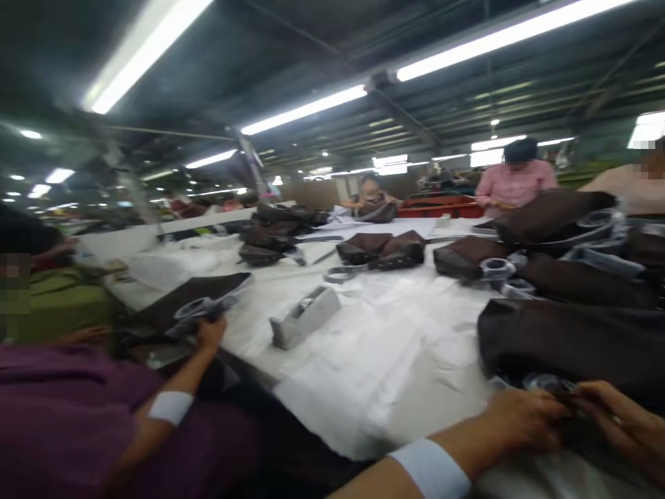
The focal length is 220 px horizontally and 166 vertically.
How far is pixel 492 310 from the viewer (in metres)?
0.419

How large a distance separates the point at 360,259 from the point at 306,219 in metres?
0.846

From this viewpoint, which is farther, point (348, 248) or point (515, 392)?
point (348, 248)

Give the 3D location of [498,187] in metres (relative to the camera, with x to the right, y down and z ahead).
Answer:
(1.220, -0.599, 1.455)

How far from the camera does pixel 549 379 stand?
31.0cm

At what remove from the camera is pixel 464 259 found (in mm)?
637

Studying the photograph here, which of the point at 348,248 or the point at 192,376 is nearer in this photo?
the point at 192,376

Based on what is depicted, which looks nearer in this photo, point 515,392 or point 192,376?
point 515,392

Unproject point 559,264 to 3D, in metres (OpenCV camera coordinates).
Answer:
(0.626, 0.055, 0.532)

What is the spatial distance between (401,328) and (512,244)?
1.930ft

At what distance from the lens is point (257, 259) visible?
115.8 centimetres

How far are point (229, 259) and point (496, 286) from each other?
4.438 feet

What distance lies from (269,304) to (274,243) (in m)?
0.591

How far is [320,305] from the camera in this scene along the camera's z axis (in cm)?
59.7

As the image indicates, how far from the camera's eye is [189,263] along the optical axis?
1133mm

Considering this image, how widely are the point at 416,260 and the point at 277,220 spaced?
110.5 centimetres

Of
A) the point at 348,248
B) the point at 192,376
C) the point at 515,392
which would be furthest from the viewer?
the point at 348,248

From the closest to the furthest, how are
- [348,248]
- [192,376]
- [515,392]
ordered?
[515,392], [192,376], [348,248]

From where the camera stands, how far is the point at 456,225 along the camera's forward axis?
51.61 inches

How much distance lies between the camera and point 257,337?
61.3 centimetres

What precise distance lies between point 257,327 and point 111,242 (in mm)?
1276

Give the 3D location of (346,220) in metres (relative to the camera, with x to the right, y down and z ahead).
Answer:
(0.123, -0.323, 1.830)

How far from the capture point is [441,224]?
4.550 feet
